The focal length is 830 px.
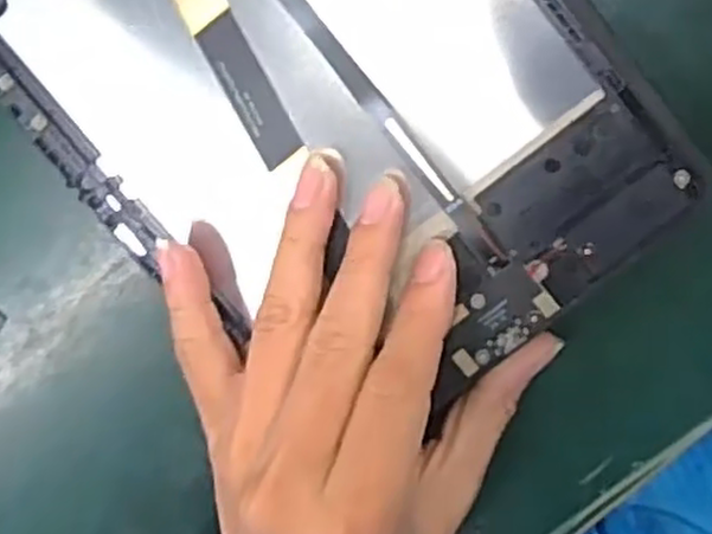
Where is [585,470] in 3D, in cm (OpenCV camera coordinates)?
(8.1, 6.9, 29.5)

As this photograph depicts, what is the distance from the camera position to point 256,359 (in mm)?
251

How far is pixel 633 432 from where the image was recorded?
0.958ft

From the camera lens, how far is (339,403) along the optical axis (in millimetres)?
238

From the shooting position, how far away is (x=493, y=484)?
0.30m

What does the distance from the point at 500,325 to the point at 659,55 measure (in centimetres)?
10.1

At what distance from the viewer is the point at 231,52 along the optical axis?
24.7 cm

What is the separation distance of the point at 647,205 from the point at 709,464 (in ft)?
0.46

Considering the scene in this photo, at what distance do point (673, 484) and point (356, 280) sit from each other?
6.88 inches

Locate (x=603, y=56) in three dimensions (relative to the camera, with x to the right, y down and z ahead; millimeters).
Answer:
(74, -62, 233)

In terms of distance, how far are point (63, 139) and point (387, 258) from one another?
0.346 ft

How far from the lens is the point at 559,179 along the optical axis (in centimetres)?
24.1

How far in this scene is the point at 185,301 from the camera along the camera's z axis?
0.26 meters

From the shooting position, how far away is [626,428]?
0.29 m

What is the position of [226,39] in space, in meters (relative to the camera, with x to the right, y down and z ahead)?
(-0.038, -0.068, 0.246)

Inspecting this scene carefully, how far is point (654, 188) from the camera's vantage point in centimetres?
23.8

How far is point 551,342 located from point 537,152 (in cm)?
6.9
